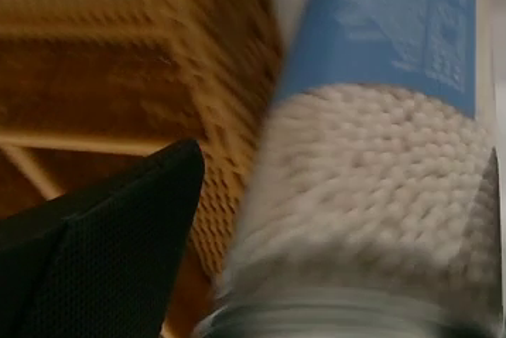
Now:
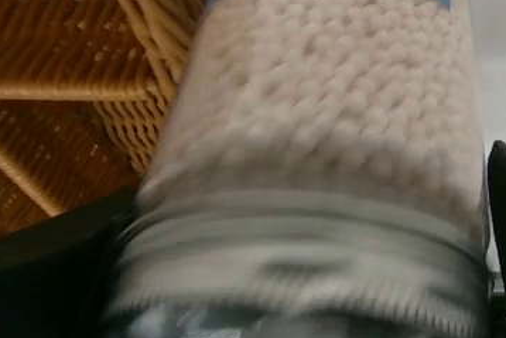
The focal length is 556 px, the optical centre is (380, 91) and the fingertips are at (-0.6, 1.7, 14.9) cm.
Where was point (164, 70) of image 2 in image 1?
[218, 134]
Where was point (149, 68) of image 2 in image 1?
[202, 130]
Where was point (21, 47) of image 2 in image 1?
[82, 100]
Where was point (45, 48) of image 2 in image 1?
[104, 102]
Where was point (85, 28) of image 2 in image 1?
[140, 84]
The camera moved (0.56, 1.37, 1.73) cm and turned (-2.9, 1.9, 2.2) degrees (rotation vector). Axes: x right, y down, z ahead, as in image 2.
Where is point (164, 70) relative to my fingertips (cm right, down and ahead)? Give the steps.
Same point in image 1: (218, 134)
Lens distortion: small
Without the rotation = (218, 134) rotated by (2.9, -1.9, -2.2) degrees = (200, 113)
Disparity in y = 113 - 70 = 43 px
Pixels from centre = 113 - 91 = 22 px
Depth = (focal length · move down - pixels from centre · move ahead) / disparity = (556 · 1.37 - 22 · 1.73) / 43 = (761.72 - 38.06) / 43 = 723.66 / 43 = 16.8 cm
Right of the camera = (x - centre x) · depth / focal length = (164 - 380) · 16.8 / 556 = -6.5 cm
Down from the camera = (y - centre y) · depth / focal length = (70 - 91) · 16.8 / 556 = -0.6 cm
From the fingertips = (right, down, depth) - fingertips = (-6.5, -0.6, 16.8) - (-0.6, 1.7, 14.9) = (-5.9, -2.3, 1.9) cm
Between the fingers? no
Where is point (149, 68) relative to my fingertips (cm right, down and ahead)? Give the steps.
Same point in image 1: (202, 130)
Lens distortion: small
Without the rotation = (202, 130) rotated by (2.9, -1.9, -2.2) degrees = (183, 109)
Disparity in y = 109 - 68 = 41 px
Pixels from centre = 109 - 91 = 18 px
Depth = (focal length · move down - pixels from centre · move ahead) / disparity = (556 · 1.37 - 18 · 1.73) / 41 = (761.72 - 31.14) / 41 = 730.58 / 41 = 17.8 cm
Right of the camera = (x - centre x) · depth / focal length = (149 - 380) · 17.8 / 556 = -7.4 cm
Down from the camera = (y - centre y) · depth / focal length = (68 - 91) · 17.8 / 556 = -0.7 cm
From the fingertips = (right, down, depth) - fingertips = (-7.4, -0.7, 17.8) - (-0.6, 1.7, 14.9) = (-6.8, -2.4, 2.9) cm
Between the fingers? no
